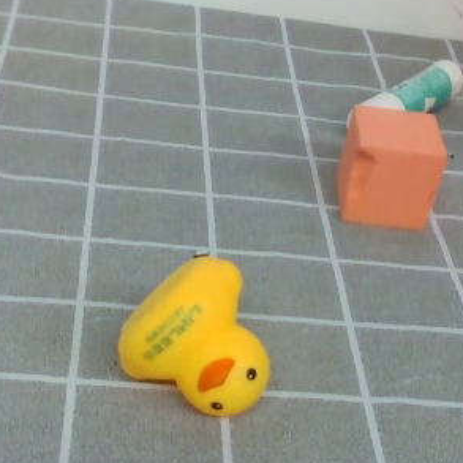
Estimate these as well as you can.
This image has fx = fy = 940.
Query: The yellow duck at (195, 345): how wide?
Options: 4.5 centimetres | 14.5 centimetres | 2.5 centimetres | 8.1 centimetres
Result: 4.5 centimetres
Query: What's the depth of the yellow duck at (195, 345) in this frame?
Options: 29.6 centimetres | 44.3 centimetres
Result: 29.6 centimetres
